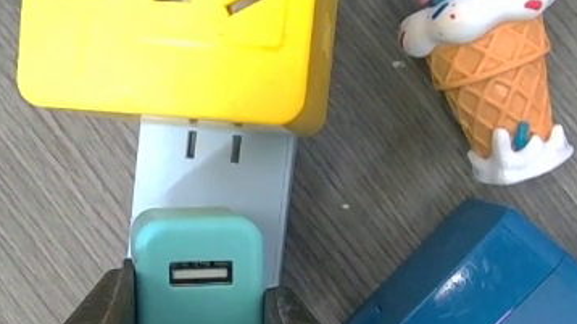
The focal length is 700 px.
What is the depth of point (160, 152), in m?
0.196
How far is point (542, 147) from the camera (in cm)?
17.9
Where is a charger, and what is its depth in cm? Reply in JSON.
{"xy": [197, 245], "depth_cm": 13.7}
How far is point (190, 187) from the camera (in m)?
0.195
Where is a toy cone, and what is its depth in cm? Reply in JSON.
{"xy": [492, 70], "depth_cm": 17.5}
